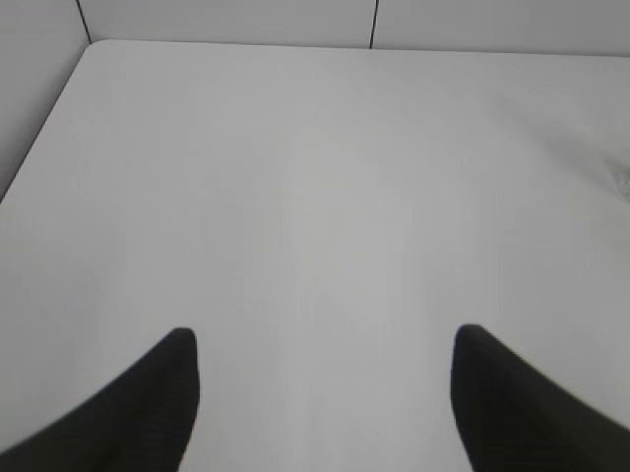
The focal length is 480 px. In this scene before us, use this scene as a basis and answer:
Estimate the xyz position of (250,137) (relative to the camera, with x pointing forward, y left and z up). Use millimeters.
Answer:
(569, 76, 97)

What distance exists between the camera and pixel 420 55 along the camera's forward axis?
27.79 inches

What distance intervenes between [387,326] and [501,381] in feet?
1.063

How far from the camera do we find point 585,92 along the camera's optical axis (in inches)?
25.82

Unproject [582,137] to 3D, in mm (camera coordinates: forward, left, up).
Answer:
(591, -323, 100)

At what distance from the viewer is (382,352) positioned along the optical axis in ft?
1.289

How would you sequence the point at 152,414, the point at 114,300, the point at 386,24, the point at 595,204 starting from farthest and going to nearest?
the point at 386,24 > the point at 595,204 > the point at 114,300 > the point at 152,414

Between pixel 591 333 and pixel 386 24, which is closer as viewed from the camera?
pixel 591 333

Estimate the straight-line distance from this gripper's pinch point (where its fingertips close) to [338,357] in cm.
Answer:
28.0

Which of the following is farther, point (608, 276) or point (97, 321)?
point (608, 276)

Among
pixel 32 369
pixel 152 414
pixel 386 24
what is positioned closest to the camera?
pixel 152 414

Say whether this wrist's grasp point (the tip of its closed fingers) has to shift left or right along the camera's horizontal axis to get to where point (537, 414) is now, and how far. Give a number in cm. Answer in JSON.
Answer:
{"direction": "right", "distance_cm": 3.4}

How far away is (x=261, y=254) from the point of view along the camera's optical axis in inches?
17.93

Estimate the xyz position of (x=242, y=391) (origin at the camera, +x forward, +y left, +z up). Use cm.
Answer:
(36.8, 5.5, -13.0)

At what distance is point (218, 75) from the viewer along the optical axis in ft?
2.141

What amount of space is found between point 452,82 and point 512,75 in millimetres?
90

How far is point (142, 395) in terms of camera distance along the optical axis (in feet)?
0.286

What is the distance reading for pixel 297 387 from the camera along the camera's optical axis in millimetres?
371

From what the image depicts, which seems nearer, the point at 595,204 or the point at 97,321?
the point at 97,321

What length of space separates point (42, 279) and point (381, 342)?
0.299m

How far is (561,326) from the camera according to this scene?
0.415 m

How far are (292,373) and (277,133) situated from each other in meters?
0.299

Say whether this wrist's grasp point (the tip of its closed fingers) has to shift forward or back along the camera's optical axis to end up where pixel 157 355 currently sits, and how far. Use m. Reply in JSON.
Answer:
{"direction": "back", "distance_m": 0.019}

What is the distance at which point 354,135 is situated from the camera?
579mm

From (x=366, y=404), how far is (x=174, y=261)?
21.2cm

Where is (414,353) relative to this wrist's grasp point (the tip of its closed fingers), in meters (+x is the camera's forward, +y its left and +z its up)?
(0.274, -0.078, -0.073)

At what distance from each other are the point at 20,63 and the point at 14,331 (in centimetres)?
31.6
